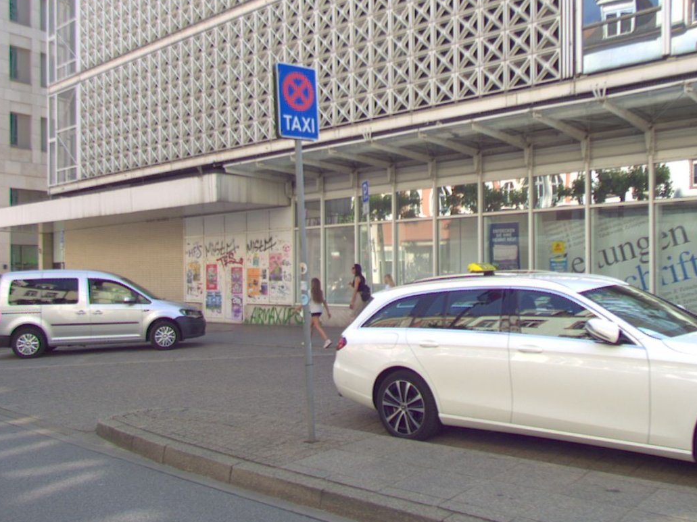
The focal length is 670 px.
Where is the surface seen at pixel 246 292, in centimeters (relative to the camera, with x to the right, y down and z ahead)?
(-322, 96, 2150)

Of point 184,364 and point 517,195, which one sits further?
point 517,195

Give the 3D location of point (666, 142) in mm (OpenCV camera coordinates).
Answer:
(6207, -2235, 13047)

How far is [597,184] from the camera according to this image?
46.6 ft

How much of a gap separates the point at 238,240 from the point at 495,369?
1701 cm

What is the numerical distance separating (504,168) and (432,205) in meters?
4.19

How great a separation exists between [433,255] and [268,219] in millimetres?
6299

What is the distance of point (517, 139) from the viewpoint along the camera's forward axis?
47.5ft

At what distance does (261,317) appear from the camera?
2078cm

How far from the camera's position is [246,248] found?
2156 centimetres

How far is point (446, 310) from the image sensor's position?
6.16 metres

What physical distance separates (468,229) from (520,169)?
264 cm

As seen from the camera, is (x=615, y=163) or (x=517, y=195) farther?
(x=517, y=195)

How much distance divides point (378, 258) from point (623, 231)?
8187 mm

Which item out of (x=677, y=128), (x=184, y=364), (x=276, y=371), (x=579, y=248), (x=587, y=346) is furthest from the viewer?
(x=579, y=248)

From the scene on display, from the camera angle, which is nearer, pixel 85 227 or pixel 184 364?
pixel 184 364

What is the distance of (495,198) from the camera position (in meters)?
16.9

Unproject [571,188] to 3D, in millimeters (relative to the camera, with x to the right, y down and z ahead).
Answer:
(5159, -1619, 15493)

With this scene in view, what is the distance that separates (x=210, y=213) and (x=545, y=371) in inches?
741

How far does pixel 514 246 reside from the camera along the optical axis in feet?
50.4

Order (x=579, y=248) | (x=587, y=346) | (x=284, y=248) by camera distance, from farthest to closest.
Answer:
(x=284, y=248) → (x=579, y=248) → (x=587, y=346)

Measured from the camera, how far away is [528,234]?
14.8m

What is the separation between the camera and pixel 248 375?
1058cm
